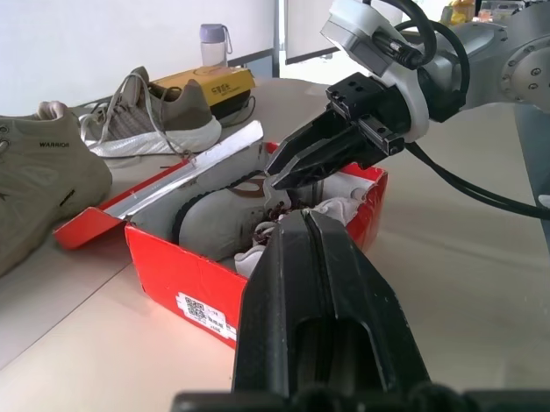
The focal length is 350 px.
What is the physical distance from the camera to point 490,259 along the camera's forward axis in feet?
1.11

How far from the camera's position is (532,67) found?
0.796 feet

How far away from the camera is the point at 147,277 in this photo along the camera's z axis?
28.4 cm

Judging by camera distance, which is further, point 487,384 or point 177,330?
point 177,330

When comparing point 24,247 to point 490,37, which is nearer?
point 490,37

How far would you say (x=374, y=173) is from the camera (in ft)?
1.05

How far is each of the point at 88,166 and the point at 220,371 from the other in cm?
29.7

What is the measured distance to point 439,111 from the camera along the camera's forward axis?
0.864 feet

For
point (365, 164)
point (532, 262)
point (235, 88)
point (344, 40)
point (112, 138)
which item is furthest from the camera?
point (235, 88)

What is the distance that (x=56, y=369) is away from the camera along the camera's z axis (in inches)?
9.85

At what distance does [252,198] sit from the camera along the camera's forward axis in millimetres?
332

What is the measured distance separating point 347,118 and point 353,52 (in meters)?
0.05

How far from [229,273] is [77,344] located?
0.15 meters

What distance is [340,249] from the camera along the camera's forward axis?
73 millimetres

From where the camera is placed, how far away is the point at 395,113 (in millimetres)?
247

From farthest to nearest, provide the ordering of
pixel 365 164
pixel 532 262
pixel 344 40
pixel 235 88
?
pixel 235 88 → pixel 532 262 → pixel 365 164 → pixel 344 40

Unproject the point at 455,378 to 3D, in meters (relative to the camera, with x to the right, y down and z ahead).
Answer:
(0.127, 0.121, 0.239)

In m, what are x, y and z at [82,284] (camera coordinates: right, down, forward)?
(-0.179, 0.073, 0.321)

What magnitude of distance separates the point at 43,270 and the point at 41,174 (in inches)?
3.97

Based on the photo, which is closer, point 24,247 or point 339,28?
point 339,28

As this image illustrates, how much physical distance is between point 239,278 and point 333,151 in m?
0.11

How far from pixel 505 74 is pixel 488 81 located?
0.01m

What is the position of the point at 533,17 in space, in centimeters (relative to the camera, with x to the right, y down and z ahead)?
(18.0, -13.2, 23.8)
